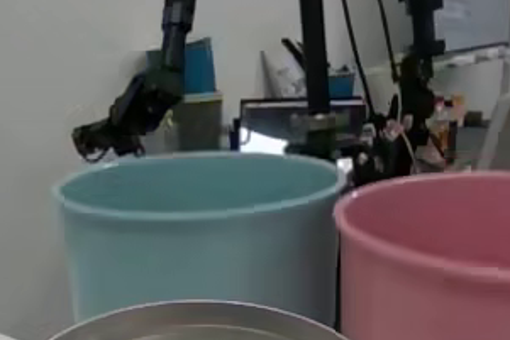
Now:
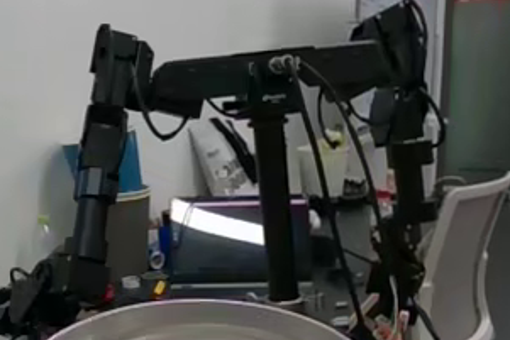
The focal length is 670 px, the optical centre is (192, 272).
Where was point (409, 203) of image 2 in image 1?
[422, 42]
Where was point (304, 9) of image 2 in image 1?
out of view
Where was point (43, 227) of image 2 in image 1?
hidden
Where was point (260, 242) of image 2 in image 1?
hidden
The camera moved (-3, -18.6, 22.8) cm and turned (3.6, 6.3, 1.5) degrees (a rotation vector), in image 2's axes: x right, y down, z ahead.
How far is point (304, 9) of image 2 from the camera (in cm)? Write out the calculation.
Same point in image 1: out of view, so can't triangulate
Depth ≈ 316.2 cm
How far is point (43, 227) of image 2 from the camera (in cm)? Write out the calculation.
Same point in image 1: hidden, so can't triangulate
Depth ≈ 176.6 cm
